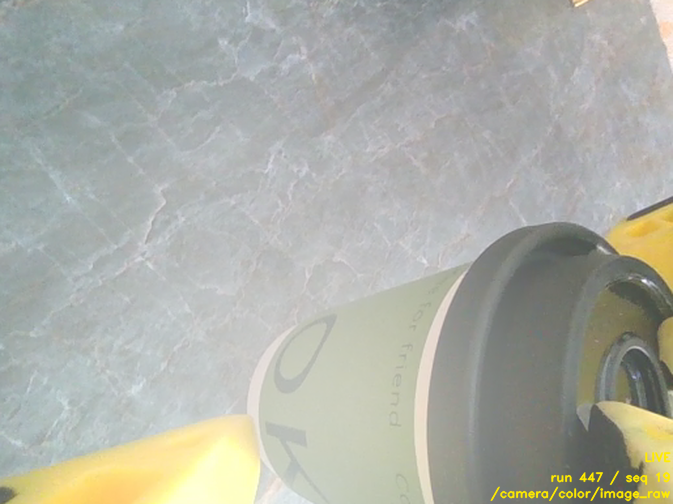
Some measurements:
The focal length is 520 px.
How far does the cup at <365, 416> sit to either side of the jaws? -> 1.1 cm to the left, approximately.
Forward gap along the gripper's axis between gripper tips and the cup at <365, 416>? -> 1.3 cm ahead.
